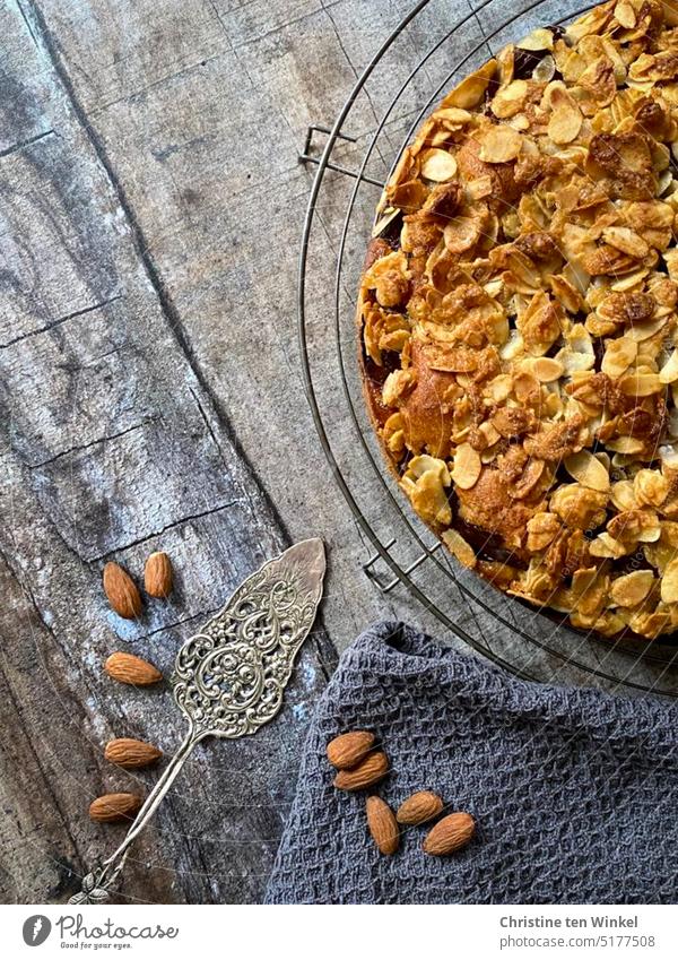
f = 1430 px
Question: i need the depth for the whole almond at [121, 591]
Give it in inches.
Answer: Approximately 21.7in

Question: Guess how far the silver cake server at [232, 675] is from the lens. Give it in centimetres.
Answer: Approximately 55.0cm

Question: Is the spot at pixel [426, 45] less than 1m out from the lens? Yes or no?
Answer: Yes

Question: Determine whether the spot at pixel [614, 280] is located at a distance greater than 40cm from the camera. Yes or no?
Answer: Yes

